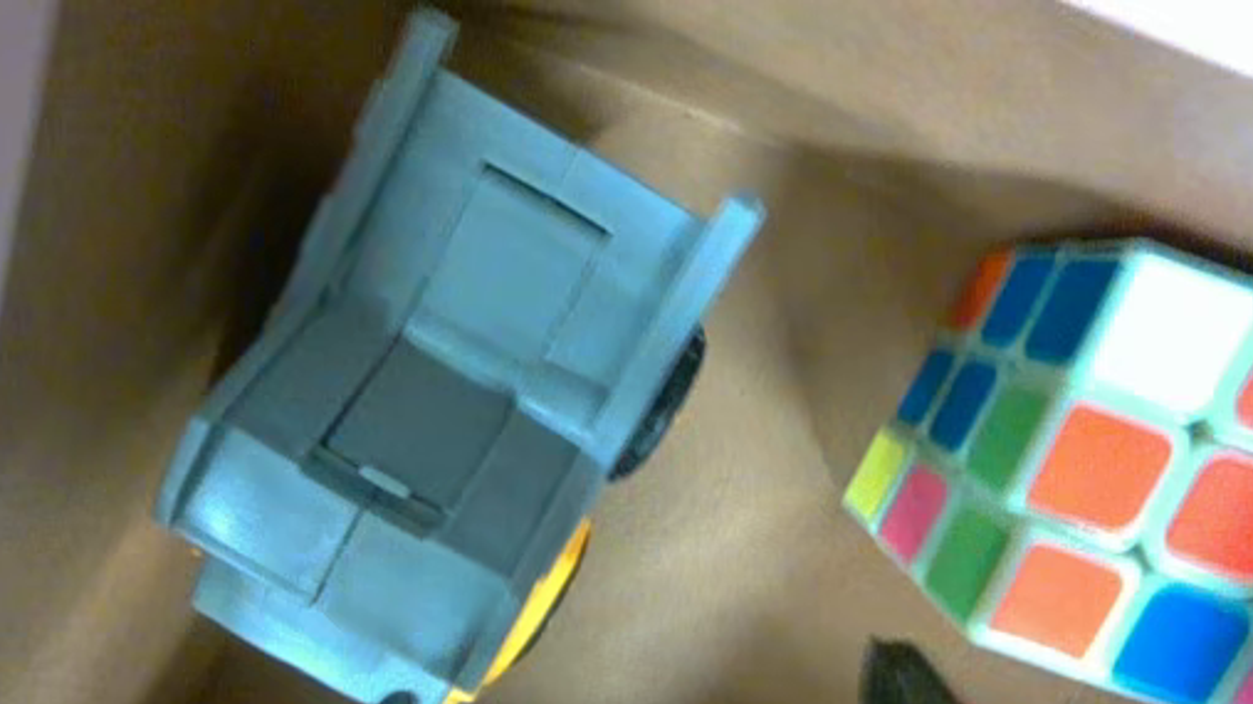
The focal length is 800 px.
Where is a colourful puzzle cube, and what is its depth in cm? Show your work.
Location: (1110, 490)
Endpoints: (1073, 677), (1219, 268)
Size in pixels = √((1219 − 1073)² + (677 − 268)²) = 434 px
Actual size ≈ 5.9 cm
Depth = focal length × actual size ÷ size in pixels = 800 × 5.9 ÷ 434 = 10.9 cm
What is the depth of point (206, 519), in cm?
9.5
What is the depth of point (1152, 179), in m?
0.095
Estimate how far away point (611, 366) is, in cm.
10.2
